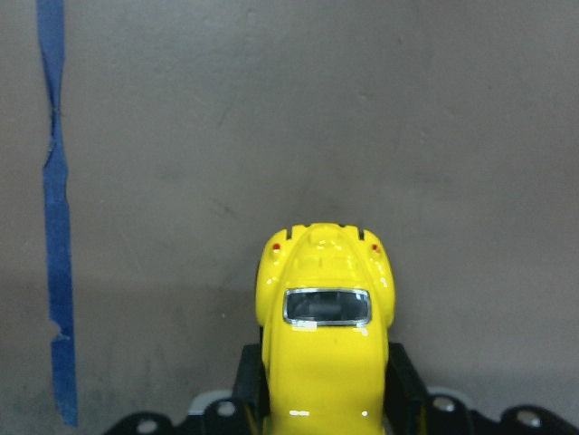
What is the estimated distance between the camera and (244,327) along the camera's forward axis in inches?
6.52

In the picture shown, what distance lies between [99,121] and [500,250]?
15.6 cm

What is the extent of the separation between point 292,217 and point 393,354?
0.061 metres

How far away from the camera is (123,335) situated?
0.169 metres

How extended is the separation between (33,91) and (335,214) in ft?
0.398

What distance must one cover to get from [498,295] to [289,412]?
0.299 feet

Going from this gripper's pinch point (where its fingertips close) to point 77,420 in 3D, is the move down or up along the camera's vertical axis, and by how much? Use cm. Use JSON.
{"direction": "down", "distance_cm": 2.7}

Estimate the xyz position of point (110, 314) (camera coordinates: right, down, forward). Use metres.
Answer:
(-0.074, 0.040, 0.168)

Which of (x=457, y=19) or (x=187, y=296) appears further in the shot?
(x=187, y=296)

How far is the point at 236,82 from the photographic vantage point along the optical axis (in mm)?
151

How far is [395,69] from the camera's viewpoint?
14.7 centimetres

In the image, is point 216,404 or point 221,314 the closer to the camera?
point 216,404

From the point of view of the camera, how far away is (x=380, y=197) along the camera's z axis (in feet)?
0.506

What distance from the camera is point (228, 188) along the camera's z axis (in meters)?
0.157

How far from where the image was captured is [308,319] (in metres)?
0.119

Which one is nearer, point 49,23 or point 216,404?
point 216,404

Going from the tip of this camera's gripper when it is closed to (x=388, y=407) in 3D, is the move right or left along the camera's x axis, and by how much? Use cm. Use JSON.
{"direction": "right", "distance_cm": 2.1}

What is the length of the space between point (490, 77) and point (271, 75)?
0.077 meters

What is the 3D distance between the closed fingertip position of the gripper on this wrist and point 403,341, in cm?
3.3

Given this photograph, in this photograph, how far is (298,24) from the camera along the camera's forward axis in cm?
14.6

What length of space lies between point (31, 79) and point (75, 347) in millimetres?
106

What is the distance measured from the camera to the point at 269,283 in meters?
0.132

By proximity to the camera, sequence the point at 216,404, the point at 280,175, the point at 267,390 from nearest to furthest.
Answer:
the point at 216,404, the point at 267,390, the point at 280,175

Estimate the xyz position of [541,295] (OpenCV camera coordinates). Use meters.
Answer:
(0.092, 0.030, 0.156)

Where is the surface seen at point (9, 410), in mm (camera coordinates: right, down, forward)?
(-123, 84, 178)

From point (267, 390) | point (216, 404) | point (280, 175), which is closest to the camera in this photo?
point (216, 404)

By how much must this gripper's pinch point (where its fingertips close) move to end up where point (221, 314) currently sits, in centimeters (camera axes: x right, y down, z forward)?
(-4.0, -2.1, 0.6)
